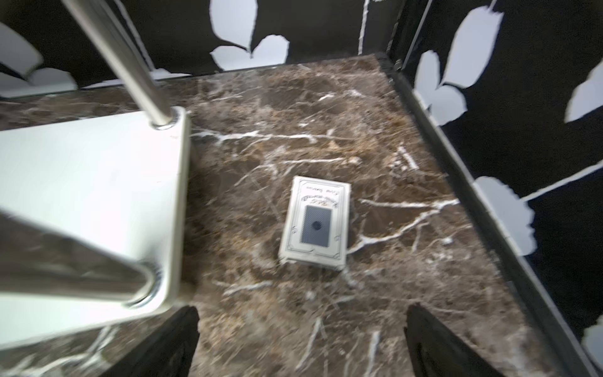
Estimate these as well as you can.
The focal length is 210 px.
Report the distance the flat white-and-blue card box at (315, 221) lies ahead of the fingertips along the gripper's heading.
=> Around 125 mm to go.
Determine the left-right offset of the flat white-and-blue card box at (315, 221) from the fingertips.
=> For the flat white-and-blue card box at (315, 221): 16 mm right.
